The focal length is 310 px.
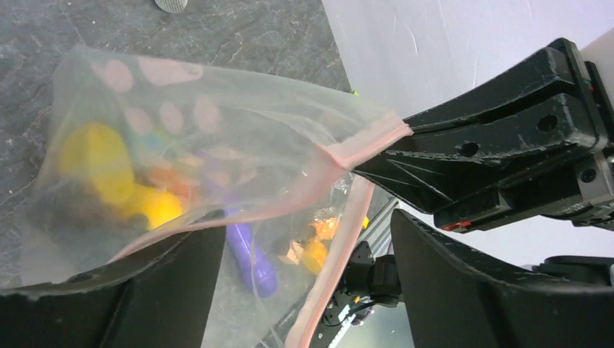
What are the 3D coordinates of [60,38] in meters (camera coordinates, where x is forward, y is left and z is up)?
(0.338, 0.275, 0.148)

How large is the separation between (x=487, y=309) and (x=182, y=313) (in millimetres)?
81

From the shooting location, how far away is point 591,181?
0.426 ft

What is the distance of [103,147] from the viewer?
13.41 inches

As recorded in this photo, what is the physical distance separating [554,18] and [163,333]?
0.734m

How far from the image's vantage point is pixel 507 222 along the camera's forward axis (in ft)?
0.564

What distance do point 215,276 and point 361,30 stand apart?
2.466 feet

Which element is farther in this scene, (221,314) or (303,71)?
(303,71)

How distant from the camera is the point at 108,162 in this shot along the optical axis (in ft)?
1.109

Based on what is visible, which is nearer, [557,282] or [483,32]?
[557,282]

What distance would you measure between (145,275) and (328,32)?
759 mm

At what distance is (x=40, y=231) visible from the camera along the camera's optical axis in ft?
0.999

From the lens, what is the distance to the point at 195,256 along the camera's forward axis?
102mm

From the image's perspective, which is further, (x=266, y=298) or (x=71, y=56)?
(x=266, y=298)

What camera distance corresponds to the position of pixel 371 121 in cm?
17.6

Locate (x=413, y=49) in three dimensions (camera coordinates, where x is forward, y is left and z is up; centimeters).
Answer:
(70.0, -22.7, 28.1)

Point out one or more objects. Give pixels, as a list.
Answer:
- zipper strip [330, 269]

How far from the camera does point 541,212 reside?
154 millimetres
